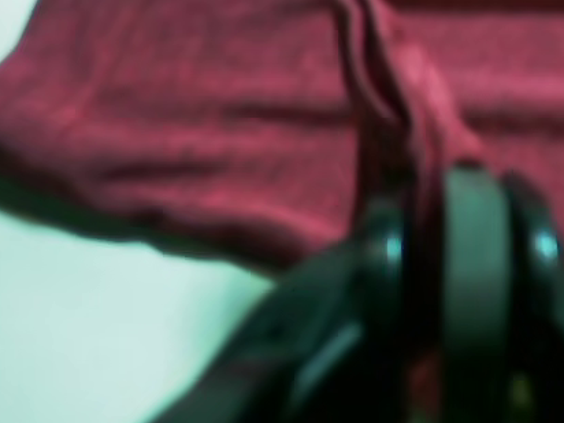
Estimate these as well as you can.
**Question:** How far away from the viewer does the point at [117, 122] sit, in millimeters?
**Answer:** 197mm

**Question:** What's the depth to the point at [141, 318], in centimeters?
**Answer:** 19.2cm

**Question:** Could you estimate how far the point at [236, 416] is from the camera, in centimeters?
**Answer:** 7.3cm

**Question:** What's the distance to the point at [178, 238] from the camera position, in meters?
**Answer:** 0.196m

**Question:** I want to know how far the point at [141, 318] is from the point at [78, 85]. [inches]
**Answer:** 2.3in

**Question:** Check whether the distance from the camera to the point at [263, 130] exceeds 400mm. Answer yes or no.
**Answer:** No

